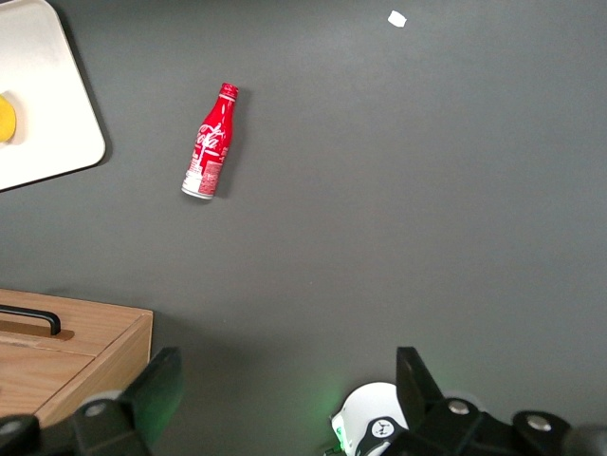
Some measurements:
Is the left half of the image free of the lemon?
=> no
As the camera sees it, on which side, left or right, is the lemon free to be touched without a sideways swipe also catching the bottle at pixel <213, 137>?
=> left
